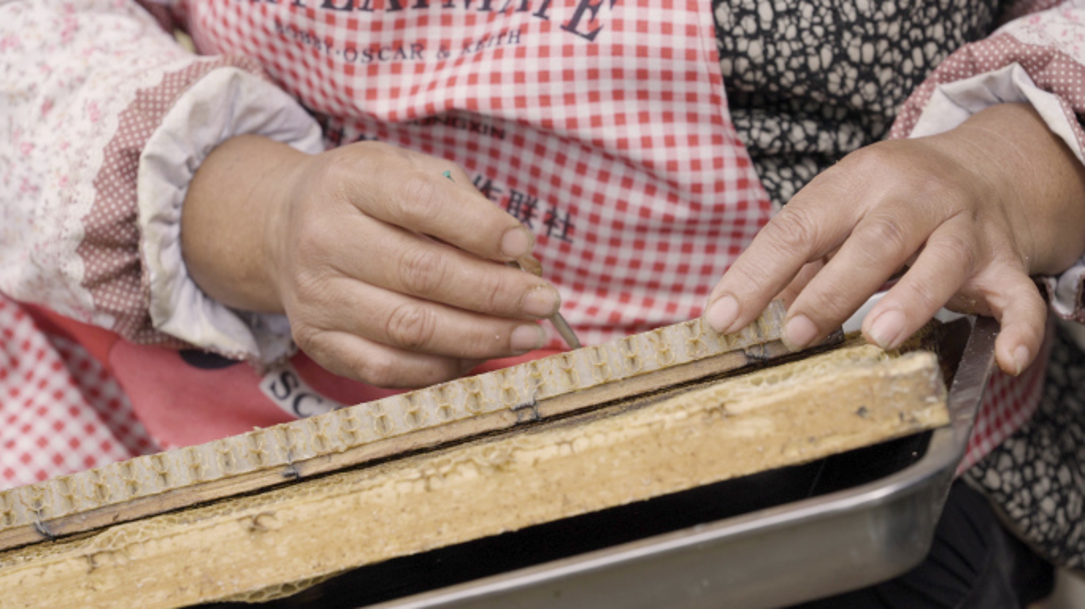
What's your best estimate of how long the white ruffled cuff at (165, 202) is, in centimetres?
roughly 13.0 centimetres
